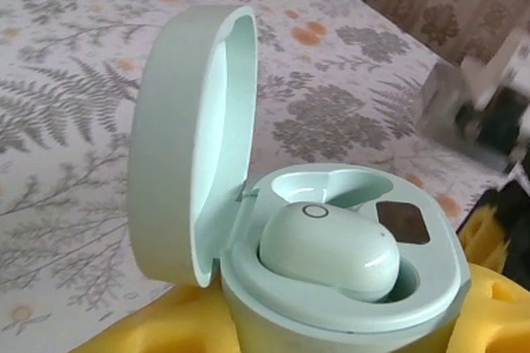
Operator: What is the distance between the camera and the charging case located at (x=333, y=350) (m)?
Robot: The charging case located at (x=333, y=350) sits about 0.067 m away.
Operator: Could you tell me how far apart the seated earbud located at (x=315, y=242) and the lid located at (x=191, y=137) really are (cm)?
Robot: roughly 2.5 cm
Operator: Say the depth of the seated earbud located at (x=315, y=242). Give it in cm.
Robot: 7.5 cm.
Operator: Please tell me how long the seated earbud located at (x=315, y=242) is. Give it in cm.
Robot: Around 2.0 cm long.
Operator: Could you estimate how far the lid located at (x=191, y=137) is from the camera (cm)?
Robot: The lid located at (x=191, y=137) sits about 6.1 cm away.
